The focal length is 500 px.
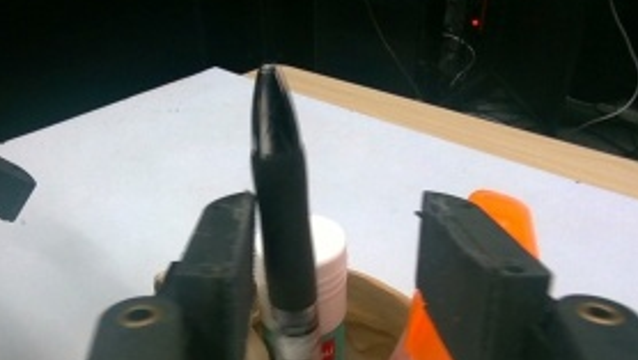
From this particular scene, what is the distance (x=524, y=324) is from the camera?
70 mm

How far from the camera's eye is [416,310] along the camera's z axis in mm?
105

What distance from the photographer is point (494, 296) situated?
0.07m

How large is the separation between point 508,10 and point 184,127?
153.6cm

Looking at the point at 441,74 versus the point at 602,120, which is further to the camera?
the point at 441,74

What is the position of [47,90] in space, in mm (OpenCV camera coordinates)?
(-578, -190, 1035)

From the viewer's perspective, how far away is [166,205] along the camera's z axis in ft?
1.11

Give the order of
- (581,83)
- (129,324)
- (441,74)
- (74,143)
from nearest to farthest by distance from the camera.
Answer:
1. (129,324)
2. (74,143)
3. (581,83)
4. (441,74)

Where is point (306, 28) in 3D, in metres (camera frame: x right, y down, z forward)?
(-0.040, -0.449, 1.506)

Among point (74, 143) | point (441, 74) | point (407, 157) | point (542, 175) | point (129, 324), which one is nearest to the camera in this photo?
point (129, 324)

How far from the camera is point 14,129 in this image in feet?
3.27

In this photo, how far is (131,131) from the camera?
1.426 feet

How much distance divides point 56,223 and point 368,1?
1244 millimetres

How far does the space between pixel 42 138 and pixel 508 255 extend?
0.45m

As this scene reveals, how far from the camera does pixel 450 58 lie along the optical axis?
6.088 feet

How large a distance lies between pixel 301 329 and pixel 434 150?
305mm

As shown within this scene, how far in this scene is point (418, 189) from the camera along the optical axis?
0.35 metres

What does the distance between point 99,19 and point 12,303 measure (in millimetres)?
993

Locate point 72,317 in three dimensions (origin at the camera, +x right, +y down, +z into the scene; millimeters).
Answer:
(-129, 72, 249)

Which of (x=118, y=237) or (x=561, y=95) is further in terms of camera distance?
(x=561, y=95)

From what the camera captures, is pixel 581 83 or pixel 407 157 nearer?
pixel 407 157

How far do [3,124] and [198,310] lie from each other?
43.39 inches

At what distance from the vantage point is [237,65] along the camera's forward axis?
144.4 cm
